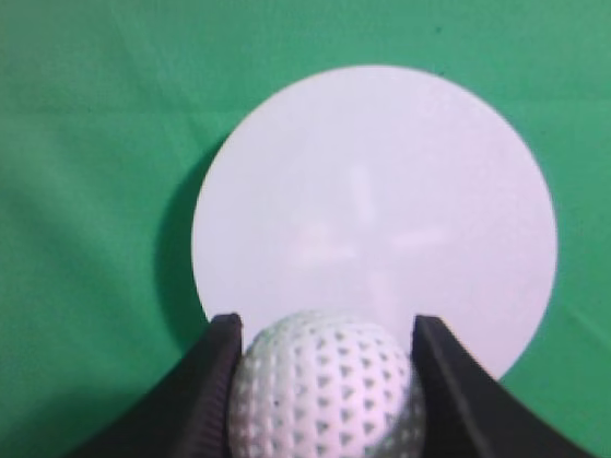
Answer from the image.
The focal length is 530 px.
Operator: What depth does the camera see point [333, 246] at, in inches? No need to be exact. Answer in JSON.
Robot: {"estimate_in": 7}
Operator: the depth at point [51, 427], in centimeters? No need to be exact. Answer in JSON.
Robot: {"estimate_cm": 22}
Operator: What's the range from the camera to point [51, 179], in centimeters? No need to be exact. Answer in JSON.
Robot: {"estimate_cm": 23}
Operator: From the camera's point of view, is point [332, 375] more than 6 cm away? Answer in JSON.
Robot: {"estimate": true}
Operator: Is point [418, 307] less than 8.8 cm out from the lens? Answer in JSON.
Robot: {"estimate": false}
